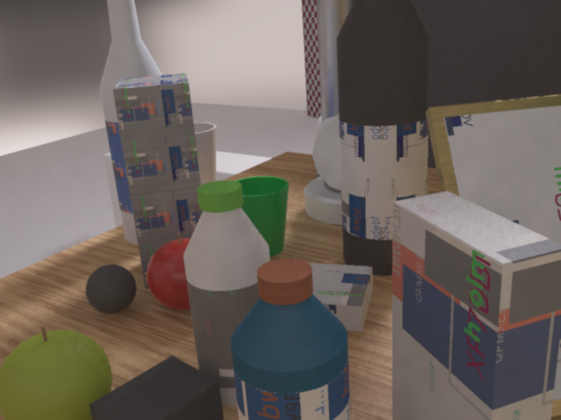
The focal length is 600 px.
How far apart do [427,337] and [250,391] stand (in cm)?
10.1

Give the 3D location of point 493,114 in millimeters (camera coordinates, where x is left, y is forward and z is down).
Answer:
(-151, 420, -68)

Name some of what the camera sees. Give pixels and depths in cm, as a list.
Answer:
- bottle (222, 277): 39.5 cm
- box (159, 159): 57.1 cm
- ball (110, 288): 54.5 cm

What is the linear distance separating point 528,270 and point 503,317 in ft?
0.079

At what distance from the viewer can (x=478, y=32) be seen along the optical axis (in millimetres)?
983

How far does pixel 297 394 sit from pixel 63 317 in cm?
33.5

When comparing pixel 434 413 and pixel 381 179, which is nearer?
pixel 434 413

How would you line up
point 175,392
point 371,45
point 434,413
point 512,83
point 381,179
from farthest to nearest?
point 512,83 > point 381,179 > point 371,45 > point 175,392 > point 434,413

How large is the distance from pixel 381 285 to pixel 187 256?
0.802 feet

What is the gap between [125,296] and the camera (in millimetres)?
553

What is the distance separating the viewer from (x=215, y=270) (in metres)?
0.393

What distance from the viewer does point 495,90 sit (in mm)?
998

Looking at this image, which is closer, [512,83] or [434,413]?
[434,413]

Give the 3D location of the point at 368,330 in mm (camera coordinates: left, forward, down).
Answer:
(-76, 512, 104)

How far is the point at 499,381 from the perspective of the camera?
0.276 m

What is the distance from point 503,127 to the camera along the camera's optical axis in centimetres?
41.8

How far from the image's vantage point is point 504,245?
272mm

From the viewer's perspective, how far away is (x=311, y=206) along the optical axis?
0.753 metres
